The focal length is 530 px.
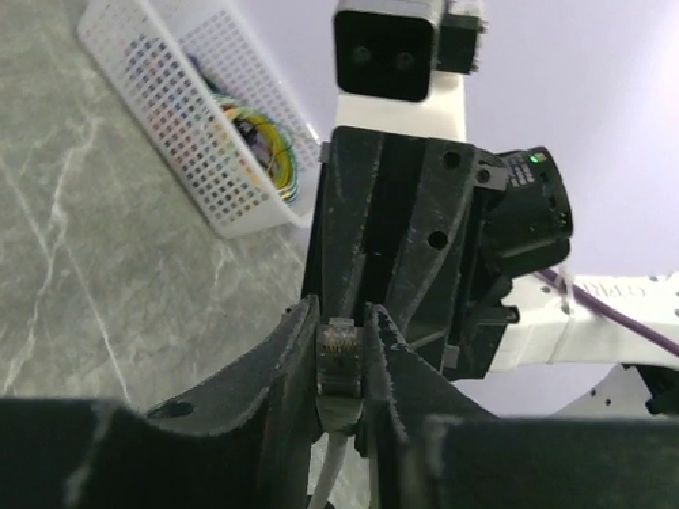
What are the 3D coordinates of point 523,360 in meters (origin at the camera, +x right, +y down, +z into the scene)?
(0.123, 0.071, 0.350)

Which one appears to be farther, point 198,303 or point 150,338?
point 198,303

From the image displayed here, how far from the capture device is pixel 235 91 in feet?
2.50

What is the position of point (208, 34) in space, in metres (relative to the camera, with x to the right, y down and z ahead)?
(-0.183, -0.308, 0.745)

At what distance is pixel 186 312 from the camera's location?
1.660 ft

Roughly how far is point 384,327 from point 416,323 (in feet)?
0.26

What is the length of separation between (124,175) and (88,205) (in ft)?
0.23

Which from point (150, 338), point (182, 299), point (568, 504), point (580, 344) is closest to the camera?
point (568, 504)

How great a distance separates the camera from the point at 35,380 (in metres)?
0.35

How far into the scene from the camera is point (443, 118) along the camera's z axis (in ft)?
0.74

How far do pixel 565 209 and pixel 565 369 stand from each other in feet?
2.02

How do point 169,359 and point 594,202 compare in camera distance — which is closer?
point 169,359

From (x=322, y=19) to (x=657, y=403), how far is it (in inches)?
24.00

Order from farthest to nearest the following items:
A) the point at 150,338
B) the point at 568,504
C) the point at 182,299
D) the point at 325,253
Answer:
the point at 182,299 > the point at 150,338 > the point at 325,253 > the point at 568,504

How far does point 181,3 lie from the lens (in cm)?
70.7

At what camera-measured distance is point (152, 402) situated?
0.42 metres

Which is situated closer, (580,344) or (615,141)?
(580,344)

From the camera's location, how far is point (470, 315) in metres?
0.32

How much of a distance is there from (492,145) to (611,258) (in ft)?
0.78

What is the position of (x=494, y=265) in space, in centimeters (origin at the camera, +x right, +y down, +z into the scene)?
(8.9, 0.6, 30.1)

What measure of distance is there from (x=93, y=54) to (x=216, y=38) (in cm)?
21.1

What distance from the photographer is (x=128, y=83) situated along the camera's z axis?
0.57 m

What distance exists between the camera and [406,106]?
0.23 m
